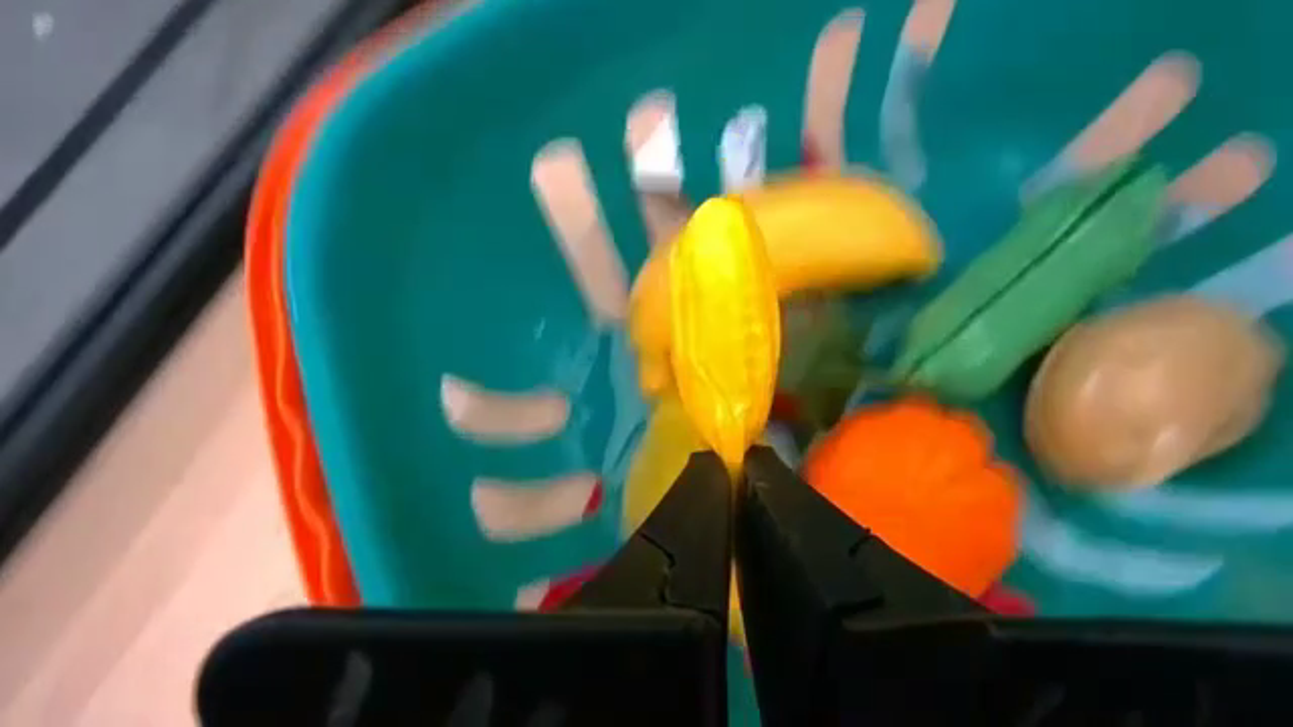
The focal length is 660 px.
width of the green pod in scene ... 28 mm
measured depth of the banana ... 174 mm
the green pod camera depth ... 175 mm
